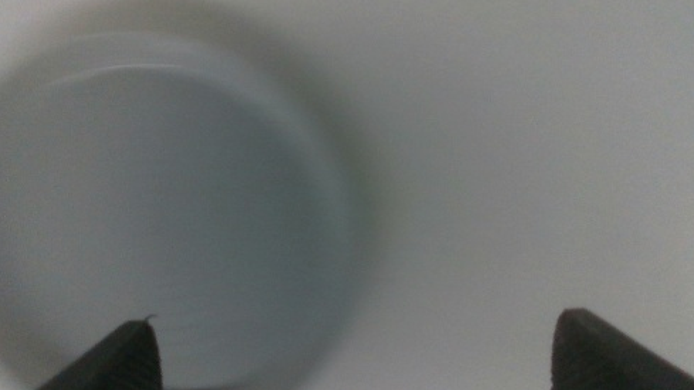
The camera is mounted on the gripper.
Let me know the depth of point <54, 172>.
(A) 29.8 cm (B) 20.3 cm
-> A
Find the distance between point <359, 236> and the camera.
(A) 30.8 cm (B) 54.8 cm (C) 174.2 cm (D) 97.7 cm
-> A
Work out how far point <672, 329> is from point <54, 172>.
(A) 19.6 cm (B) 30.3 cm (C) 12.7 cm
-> B
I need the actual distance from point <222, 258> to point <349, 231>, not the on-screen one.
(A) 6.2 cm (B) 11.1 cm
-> A
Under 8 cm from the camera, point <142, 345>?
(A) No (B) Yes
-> A
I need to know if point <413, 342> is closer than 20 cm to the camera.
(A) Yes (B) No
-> B
